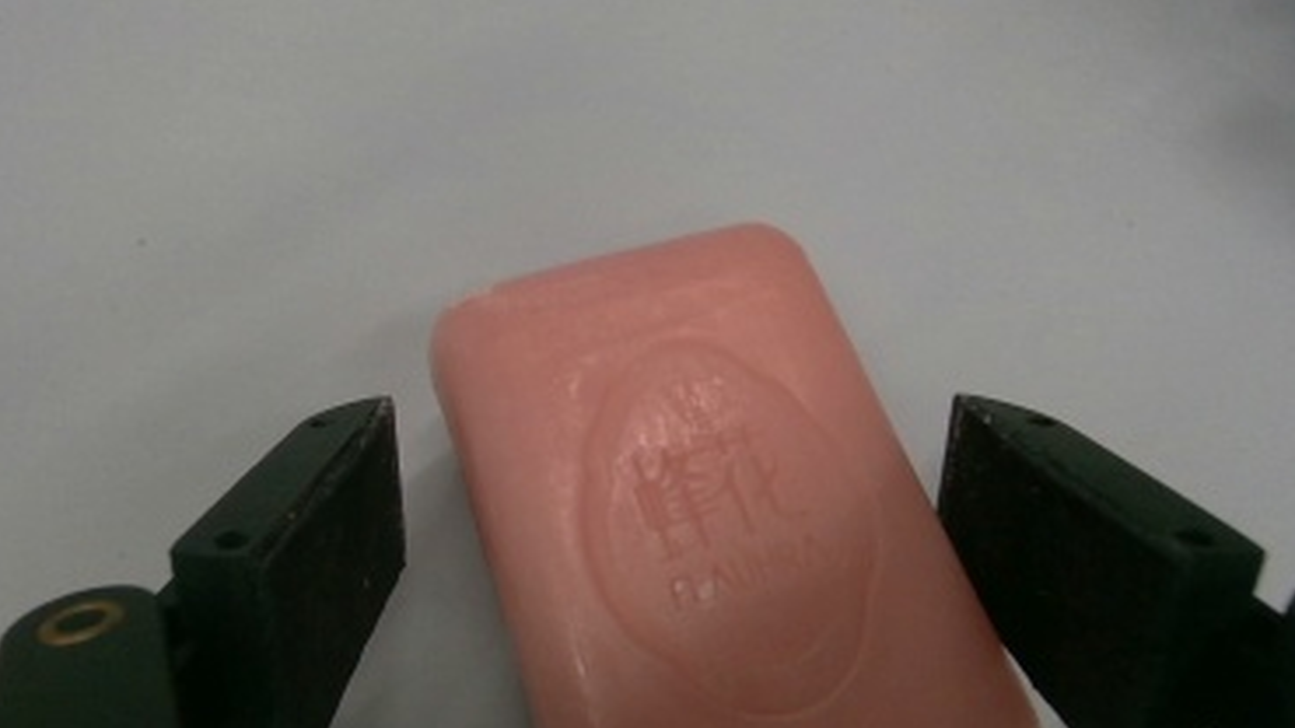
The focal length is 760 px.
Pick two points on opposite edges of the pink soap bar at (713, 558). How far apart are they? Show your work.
Actual size ≈ 5.0 cm
Edge pixels: (509, 616), (927, 498)
Size in the image = sqrt((927 - 509)^2 + (616 - 498)^2) = 434 px
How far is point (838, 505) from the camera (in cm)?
8.6
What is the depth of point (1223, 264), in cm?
13.9
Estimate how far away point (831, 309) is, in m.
0.099
